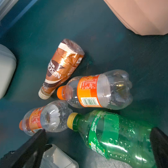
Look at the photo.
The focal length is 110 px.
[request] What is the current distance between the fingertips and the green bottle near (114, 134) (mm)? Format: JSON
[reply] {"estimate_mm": 70}
